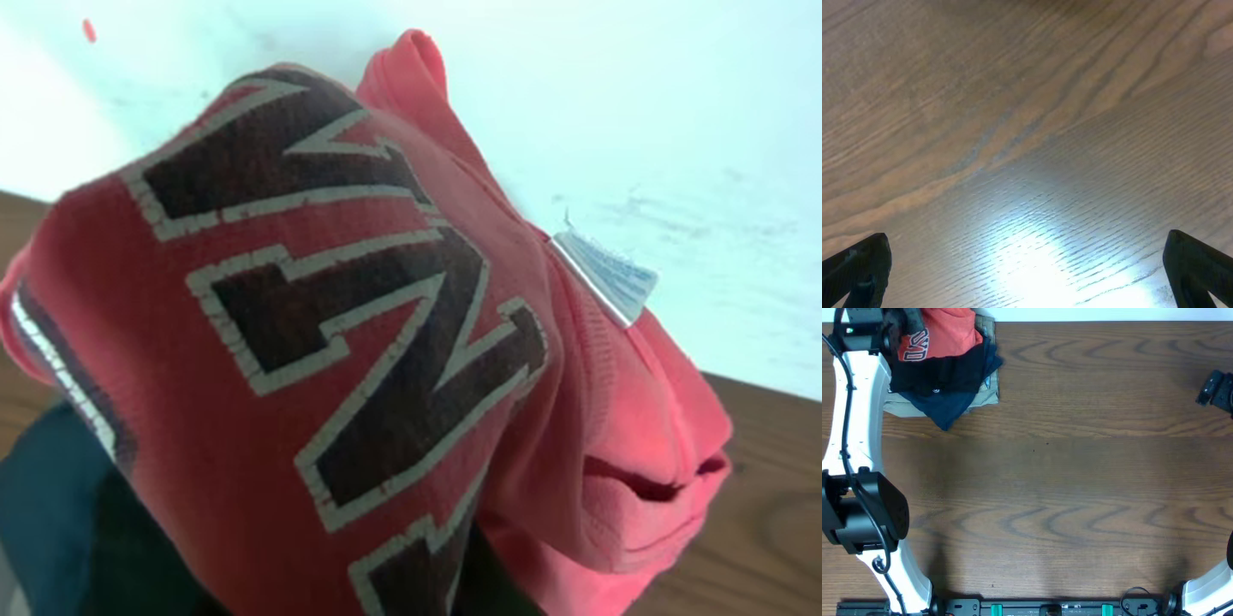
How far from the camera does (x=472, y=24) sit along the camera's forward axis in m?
0.217

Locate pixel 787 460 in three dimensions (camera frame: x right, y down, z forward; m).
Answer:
(0.275, 0.112, 0.430)

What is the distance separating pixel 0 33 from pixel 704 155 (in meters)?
0.337

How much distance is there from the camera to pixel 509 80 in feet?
0.778

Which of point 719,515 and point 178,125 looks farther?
point 719,515

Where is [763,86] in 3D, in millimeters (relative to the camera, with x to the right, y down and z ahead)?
(134, -85, 223)

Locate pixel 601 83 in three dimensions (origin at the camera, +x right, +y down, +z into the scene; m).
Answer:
(0.077, -0.091, 0.232)

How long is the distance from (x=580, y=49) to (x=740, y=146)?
87 millimetres

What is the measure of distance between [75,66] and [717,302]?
0.385 meters

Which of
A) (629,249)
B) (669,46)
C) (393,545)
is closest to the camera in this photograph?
(393,545)

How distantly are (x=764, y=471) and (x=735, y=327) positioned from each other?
123 millimetres

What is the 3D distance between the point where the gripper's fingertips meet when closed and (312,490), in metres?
0.039

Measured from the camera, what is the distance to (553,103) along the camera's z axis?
0.244 meters

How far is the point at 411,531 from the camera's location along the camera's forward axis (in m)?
0.063

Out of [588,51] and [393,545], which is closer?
[393,545]

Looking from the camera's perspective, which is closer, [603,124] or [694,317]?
[603,124]

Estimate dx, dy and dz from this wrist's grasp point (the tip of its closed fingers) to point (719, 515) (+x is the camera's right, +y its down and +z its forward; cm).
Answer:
(22.0, 10.9, 30.2)

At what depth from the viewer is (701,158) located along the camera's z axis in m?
0.259

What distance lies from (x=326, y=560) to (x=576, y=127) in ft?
0.776

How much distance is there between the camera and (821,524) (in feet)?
1.353

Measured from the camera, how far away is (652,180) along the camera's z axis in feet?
0.900

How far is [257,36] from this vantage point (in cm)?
23.5

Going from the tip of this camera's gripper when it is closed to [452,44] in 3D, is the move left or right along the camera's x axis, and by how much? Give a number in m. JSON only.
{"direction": "right", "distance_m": 0.026}

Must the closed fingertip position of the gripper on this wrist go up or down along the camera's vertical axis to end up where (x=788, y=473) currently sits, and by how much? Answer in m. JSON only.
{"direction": "down", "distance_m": 0.086}

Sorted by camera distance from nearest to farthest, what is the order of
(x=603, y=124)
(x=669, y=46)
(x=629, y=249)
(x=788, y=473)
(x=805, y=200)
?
(x=669, y=46), (x=603, y=124), (x=805, y=200), (x=629, y=249), (x=788, y=473)

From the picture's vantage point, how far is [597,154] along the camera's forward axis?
26.5 cm

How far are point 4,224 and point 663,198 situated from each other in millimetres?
421
